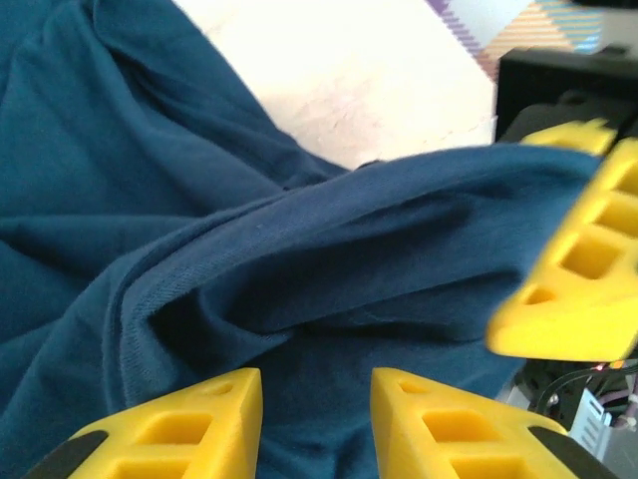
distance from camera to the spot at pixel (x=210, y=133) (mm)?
I'd say 282mm.
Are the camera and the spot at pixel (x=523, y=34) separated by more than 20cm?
yes
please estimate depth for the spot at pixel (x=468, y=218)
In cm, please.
Around 10.3cm.
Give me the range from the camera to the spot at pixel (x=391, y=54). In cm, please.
The depth is 46.0cm.
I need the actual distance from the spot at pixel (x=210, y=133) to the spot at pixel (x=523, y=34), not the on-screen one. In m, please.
0.516m or so.
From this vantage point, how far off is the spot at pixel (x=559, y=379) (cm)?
I'd say 36.8cm.
